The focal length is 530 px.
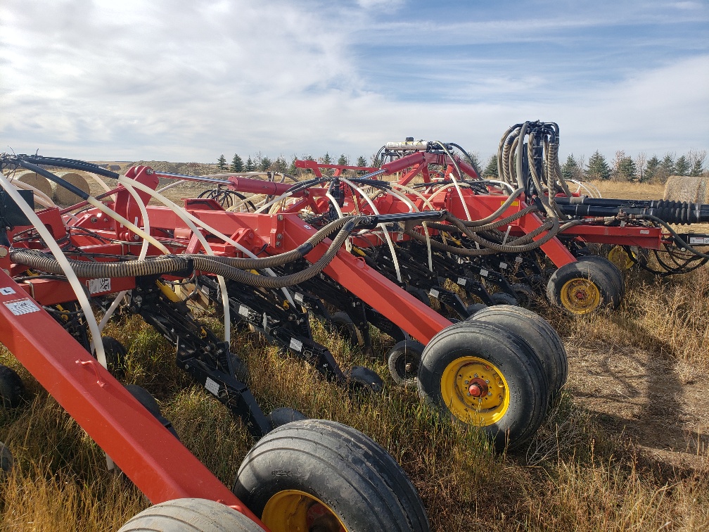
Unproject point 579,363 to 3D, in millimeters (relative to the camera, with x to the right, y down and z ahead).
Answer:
(2028, 879, 4801)

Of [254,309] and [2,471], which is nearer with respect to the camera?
[2,471]

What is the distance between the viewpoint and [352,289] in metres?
3.93

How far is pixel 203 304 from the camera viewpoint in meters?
5.45

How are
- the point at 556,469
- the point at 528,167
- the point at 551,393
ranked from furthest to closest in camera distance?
the point at 528,167
the point at 551,393
the point at 556,469

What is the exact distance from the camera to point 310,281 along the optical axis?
15.5 feet

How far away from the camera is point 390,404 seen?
3.33 metres

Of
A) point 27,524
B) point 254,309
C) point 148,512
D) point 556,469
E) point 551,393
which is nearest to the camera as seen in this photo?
point 148,512

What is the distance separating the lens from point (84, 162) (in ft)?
9.58

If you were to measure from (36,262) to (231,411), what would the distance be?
1.27 meters

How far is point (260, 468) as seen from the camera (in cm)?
191

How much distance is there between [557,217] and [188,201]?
174 inches

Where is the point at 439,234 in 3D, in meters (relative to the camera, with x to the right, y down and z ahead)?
(1.07, -0.40, 6.74)

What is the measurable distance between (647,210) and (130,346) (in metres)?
6.24

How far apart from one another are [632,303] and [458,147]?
4.12 metres

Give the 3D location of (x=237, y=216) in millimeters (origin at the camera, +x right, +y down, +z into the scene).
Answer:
(-903, -382, 4102)

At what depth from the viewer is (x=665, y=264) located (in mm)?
7086

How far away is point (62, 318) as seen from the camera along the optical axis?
11.9 feet

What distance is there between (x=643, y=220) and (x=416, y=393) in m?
4.83

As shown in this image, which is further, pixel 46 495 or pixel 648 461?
pixel 648 461

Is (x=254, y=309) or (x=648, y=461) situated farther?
(x=254, y=309)

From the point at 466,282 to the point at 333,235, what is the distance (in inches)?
79.7

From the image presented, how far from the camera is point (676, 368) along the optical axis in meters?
4.64
